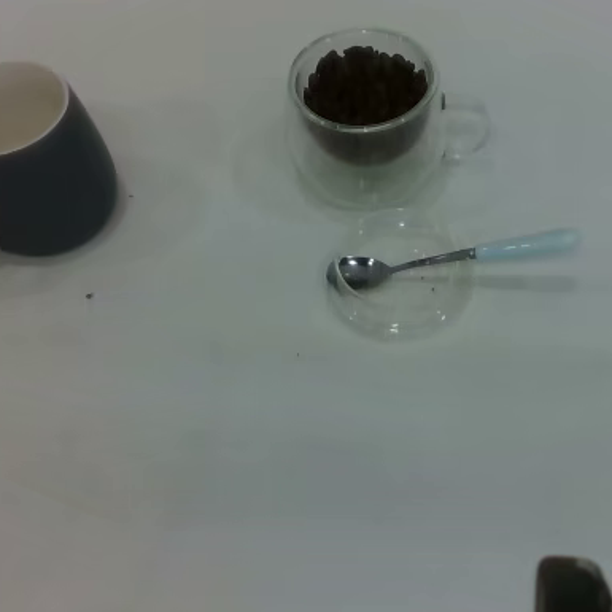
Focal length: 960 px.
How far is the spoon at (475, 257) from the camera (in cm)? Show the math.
Real size ~ 15.0 cm
Edge pixels: (326, 276), (574, 245)
Apparent size = sqrt((574 - 326)**2 + (276 - 245)**2) = 250 px
Depth = focal length * real size / apparent size = 960 * 15.0 / 250 = 57.6 cm
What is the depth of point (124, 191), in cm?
61.7
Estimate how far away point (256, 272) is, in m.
0.581
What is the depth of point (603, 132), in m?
0.632
